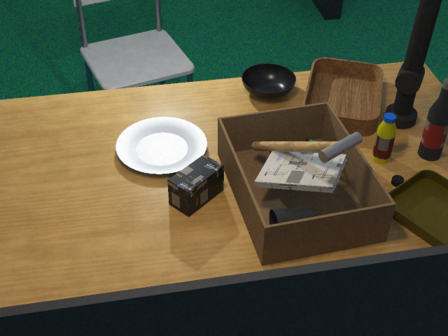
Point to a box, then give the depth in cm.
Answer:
(195, 185), 147.9 cm

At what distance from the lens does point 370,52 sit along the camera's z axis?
3.917 meters

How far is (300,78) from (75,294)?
1006 millimetres

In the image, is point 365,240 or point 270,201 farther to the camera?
point 270,201

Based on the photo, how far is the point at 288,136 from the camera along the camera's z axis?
67.31 inches

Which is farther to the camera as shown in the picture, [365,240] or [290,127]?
[290,127]

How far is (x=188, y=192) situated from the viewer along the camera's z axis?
146.2cm

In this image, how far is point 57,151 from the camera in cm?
169.5

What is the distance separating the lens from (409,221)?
4.843ft

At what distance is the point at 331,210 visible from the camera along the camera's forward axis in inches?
60.37

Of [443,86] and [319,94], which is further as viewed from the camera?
[319,94]

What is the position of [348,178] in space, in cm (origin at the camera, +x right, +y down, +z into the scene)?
(31.5, 2.7, 160.2)

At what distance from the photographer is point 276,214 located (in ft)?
4.628

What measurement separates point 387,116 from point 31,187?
35.78 inches

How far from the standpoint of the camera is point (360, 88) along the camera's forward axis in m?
1.936

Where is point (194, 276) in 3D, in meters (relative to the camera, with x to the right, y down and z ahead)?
(-0.063, 0.236, 1.377)

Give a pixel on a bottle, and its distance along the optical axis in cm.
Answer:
(384, 139), 161.9 cm

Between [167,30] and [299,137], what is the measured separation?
101.31 inches

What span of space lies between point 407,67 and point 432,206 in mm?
384
